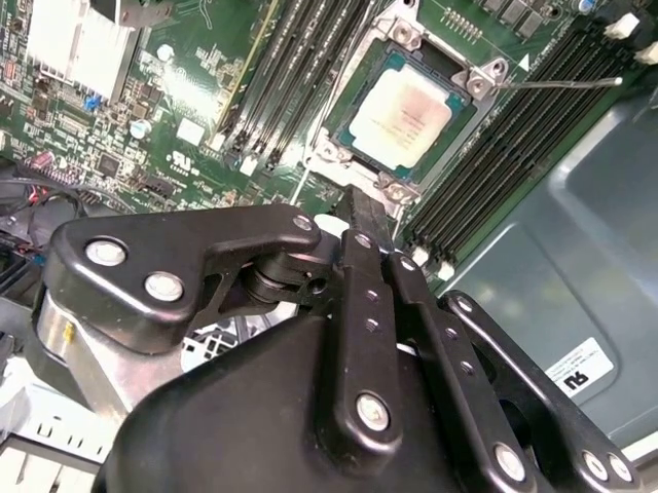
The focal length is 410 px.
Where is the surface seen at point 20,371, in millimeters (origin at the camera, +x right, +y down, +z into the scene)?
(-172, 71, 226)

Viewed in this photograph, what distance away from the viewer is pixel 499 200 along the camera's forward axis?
9.42 inches

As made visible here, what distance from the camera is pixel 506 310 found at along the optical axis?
0.701ft

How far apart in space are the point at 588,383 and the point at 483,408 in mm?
110

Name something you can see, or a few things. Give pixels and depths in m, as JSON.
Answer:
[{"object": "motherboard", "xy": [196, 92], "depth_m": 0.219}, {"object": "socket", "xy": [403, 38], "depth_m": 0.196}]

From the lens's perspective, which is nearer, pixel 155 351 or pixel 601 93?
pixel 155 351

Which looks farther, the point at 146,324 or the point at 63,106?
the point at 63,106

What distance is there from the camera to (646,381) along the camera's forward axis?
13.7 cm

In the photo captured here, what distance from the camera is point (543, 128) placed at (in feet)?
0.711

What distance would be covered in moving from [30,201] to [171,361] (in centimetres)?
23.8

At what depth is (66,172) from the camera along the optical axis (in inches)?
9.71

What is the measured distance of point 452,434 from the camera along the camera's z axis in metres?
0.072

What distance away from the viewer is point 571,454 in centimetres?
8.2

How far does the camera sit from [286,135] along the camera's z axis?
8.89 inches

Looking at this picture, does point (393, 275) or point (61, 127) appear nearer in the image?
point (393, 275)

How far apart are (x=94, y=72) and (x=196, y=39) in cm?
5.6

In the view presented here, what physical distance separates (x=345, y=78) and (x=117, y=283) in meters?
0.177

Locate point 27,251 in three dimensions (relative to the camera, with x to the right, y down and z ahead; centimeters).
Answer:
(-18.2, 0.4, 24.5)
